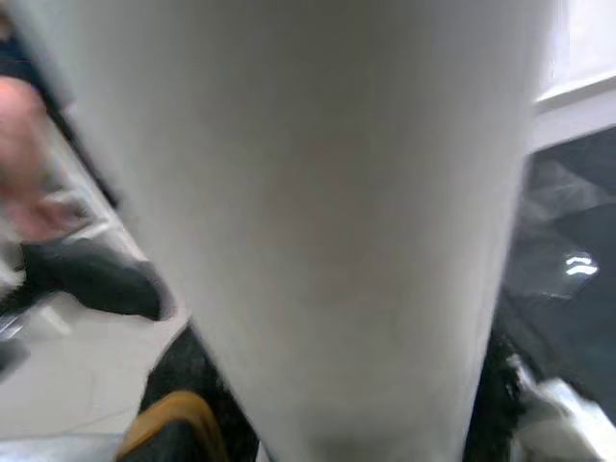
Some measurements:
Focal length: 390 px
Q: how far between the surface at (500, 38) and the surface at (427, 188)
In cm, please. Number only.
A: 1.7
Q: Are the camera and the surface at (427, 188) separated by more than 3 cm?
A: Yes.
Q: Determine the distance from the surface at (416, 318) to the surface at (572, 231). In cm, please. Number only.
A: 22.3
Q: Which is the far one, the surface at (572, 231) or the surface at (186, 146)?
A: surface at (572, 231)
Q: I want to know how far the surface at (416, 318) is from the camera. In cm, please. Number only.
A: 5.5
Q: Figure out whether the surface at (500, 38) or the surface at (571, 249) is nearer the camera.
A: surface at (500, 38)
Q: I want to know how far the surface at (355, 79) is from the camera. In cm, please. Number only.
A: 4.2
